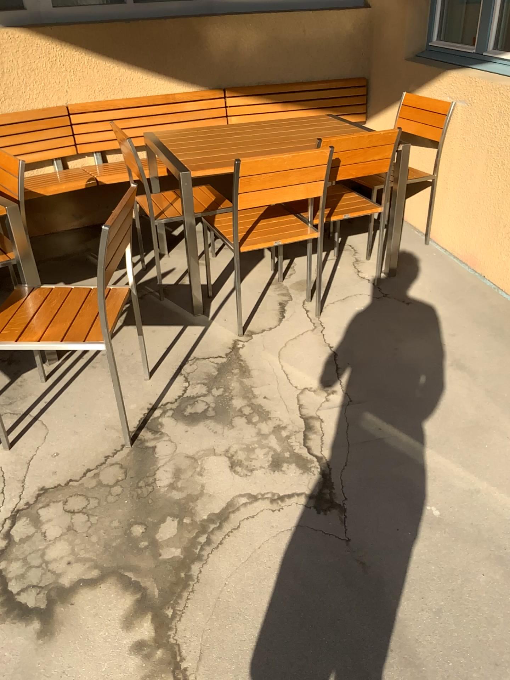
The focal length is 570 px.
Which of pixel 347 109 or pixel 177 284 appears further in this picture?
pixel 347 109

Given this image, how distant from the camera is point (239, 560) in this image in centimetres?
168

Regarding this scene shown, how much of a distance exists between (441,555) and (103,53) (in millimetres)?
3520

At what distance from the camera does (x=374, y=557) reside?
5.50ft

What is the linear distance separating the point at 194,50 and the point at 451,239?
2144 millimetres

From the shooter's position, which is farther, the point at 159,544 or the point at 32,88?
the point at 32,88

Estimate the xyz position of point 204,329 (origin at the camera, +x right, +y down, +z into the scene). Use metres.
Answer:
(-0.26, -0.04, 2.82)

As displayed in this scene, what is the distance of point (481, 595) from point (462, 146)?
250 centimetres

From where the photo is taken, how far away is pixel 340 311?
2973mm

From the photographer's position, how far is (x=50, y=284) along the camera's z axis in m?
3.22

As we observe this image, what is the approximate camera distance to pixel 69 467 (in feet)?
6.64

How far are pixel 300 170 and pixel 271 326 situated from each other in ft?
2.55

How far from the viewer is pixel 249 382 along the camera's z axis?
2.44m

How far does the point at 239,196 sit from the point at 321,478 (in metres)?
1.19

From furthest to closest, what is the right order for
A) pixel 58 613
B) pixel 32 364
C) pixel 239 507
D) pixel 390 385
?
pixel 32 364
pixel 390 385
pixel 239 507
pixel 58 613

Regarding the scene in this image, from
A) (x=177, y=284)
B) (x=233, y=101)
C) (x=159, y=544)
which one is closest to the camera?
(x=159, y=544)

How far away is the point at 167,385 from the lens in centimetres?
244

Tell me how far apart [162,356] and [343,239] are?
173 centimetres

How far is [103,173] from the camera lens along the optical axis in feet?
11.9

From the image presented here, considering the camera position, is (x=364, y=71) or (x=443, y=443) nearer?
(x=443, y=443)

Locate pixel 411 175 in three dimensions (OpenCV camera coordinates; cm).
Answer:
(102, -106, 372)

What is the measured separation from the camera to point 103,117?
12.3 ft

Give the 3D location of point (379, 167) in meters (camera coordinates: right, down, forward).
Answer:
(0.60, -0.83, 2.76)
